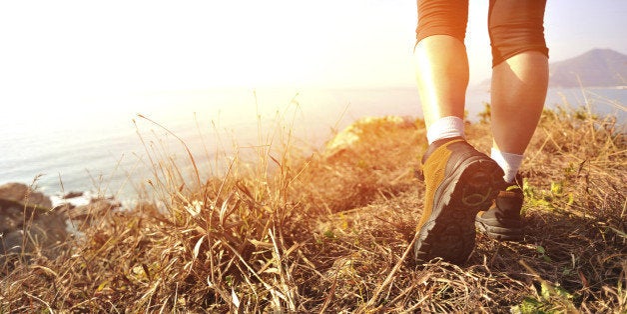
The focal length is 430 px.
Input: Ignore everything else; how wide is the hiking shoe at (x=453, y=199) (centimeters)? Reply in plain English.
Output: The real width of the hiking shoe at (x=453, y=199) is roughly 12.6 centimetres.
Input: How far is it from the hiking shoe at (x=453, y=199) over to the white ankle sock at (x=444, y=129) (centimeters)? Reply in plain English.
Output: Between the hiking shoe at (x=453, y=199) and the white ankle sock at (x=444, y=129), the distance is 17.5 centimetres.
